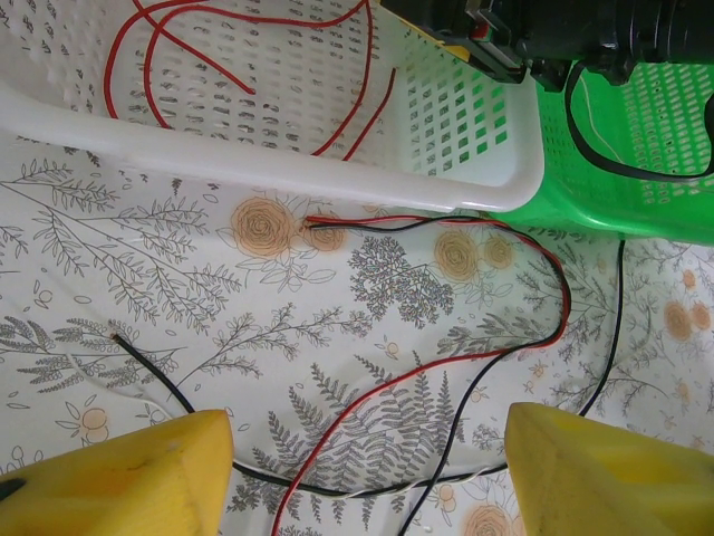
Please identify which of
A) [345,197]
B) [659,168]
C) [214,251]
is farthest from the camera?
[659,168]

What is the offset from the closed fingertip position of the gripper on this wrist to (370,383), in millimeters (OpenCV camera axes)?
(5, 40, 187)

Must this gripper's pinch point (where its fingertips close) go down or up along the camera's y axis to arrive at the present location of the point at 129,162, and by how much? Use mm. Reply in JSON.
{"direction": "up", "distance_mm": 73}

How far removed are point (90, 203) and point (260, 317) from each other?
0.11 meters

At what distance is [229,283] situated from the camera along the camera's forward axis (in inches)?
10.24

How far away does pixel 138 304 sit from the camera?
0.24 m

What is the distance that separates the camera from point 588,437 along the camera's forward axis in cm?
7.4

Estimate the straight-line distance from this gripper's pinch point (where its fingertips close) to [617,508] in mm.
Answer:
50

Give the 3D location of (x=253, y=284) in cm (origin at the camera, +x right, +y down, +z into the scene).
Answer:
(-6.5, 0.9, 26.6)

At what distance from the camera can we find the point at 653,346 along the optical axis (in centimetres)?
39.8

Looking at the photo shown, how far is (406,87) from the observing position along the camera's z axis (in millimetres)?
329

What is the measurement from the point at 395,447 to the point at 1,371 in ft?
0.71

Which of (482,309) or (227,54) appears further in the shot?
(482,309)

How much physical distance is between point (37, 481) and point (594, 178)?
46.2 cm

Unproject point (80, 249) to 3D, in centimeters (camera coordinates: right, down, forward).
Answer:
(-15.1, -1.0, 23.3)

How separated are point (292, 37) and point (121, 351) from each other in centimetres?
24.1

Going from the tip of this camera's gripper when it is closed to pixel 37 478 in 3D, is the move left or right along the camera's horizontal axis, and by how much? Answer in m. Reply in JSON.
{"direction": "left", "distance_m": 0.051}

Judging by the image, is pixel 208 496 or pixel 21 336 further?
pixel 21 336

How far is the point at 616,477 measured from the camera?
71 millimetres

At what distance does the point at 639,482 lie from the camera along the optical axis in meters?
0.06

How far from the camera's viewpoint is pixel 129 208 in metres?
0.25

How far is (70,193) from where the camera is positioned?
9.35 inches

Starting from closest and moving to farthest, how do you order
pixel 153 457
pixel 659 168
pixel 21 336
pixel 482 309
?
pixel 153 457, pixel 21 336, pixel 482 309, pixel 659 168

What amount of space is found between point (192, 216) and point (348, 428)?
16.1 cm

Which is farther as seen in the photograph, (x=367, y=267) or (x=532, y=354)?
(x=532, y=354)

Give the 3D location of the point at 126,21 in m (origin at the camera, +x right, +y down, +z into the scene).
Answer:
(-0.144, -0.151, 0.264)

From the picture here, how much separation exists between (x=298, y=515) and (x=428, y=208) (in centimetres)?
18.5
